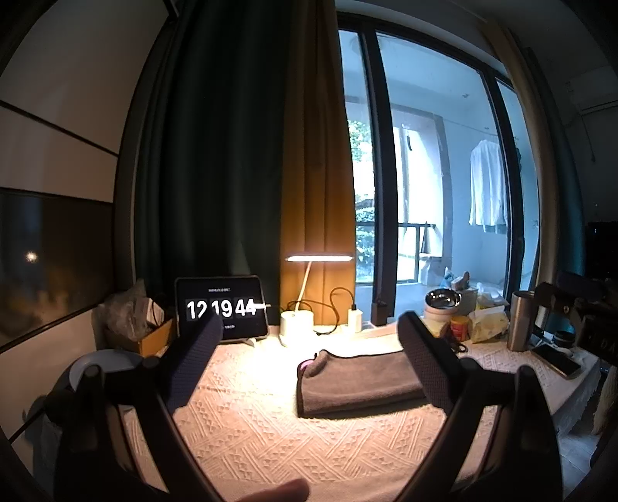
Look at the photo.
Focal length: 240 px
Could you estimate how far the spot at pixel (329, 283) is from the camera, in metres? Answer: Close to 0.694 metres.
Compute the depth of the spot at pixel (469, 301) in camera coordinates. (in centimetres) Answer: Estimated at 62.7 centimetres.
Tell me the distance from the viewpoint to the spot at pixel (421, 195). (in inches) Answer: Roughly 91.4 inches from the viewpoint.
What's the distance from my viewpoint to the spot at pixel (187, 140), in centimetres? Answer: I'd say 58.1 centimetres.
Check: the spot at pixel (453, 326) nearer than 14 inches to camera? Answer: No
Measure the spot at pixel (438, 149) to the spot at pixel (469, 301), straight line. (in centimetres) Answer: About 220.5 centimetres, straight-line.
